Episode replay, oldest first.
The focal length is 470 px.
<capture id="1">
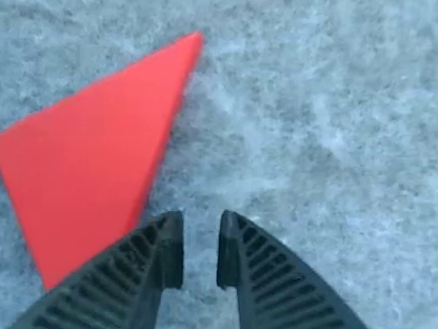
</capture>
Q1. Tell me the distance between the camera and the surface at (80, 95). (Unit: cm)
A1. About 13.7 centimetres

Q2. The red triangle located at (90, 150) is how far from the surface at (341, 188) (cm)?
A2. About 7.3 centimetres

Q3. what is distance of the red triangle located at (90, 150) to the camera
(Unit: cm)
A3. About 13.5 centimetres

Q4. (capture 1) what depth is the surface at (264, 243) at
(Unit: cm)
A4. About 11.0 centimetres

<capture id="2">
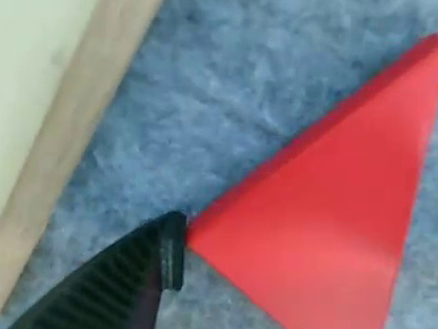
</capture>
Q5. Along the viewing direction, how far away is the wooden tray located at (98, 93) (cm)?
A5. About 9.2 centimetres

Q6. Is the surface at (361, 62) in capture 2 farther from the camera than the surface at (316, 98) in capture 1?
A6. No

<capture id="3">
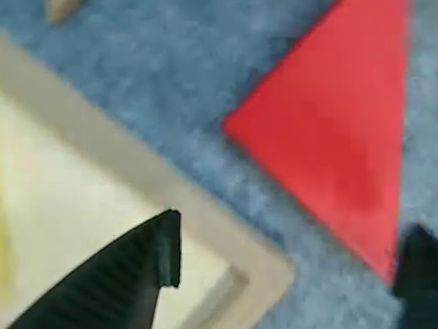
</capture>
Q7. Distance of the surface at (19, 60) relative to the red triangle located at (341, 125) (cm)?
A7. About 8.9 centimetres

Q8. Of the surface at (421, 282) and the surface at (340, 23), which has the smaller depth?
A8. The surface at (421, 282)

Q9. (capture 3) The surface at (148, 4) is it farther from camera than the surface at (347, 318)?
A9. No

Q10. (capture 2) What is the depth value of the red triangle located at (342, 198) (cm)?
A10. About 10.2 centimetres

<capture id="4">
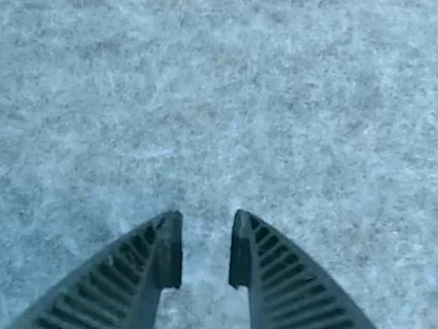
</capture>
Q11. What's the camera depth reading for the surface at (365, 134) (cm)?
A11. About 16.8 centimetres

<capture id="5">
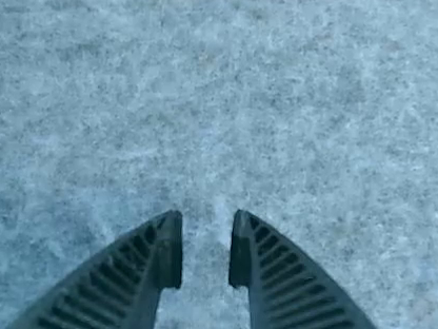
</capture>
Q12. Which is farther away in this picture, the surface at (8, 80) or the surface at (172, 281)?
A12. The surface at (8, 80)

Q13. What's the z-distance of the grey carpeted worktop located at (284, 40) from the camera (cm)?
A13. About 17.6 centimetres

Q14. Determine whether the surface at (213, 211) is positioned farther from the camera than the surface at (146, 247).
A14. Yes

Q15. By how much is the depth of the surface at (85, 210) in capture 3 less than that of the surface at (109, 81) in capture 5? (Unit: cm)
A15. 2.5 centimetres

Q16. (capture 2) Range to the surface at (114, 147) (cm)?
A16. About 10.8 centimetres

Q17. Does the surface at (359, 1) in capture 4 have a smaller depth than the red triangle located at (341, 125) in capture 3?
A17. No

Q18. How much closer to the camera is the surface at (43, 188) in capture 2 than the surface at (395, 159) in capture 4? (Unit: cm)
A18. 6.3 centimetres

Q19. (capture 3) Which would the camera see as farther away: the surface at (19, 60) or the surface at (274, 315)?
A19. The surface at (274, 315)

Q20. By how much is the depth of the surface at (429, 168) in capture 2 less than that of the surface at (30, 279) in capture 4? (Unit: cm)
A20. 4.1 centimetres

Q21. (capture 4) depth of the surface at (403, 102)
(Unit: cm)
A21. About 17.2 centimetres

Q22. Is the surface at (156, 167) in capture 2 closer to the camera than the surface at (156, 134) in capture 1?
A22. Yes

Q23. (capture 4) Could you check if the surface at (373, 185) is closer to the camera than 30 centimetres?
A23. Yes

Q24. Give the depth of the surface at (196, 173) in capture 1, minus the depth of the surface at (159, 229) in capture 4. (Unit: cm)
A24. 2.2 centimetres

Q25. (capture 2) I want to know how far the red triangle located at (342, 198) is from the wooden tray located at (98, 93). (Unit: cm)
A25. About 5.5 centimetres

